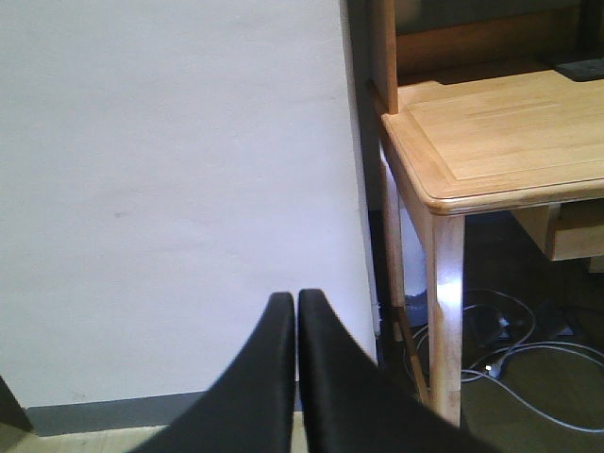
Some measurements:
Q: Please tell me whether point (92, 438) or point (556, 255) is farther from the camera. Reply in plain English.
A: Of point (92, 438) and point (556, 255), the one farther from the camera is point (92, 438).
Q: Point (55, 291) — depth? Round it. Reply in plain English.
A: Seen from the camera, point (55, 291) lies at a depth of 0.99 m.
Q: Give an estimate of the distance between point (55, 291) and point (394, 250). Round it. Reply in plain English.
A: The distance from point (55, 291) to point (394, 250) is 0.78 m.
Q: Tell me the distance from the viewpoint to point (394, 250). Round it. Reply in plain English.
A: In this image, the depth of point (394, 250) is roughly 1.18 m.
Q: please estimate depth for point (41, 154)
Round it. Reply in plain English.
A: The range from the camera to point (41, 154) is 0.83 m.
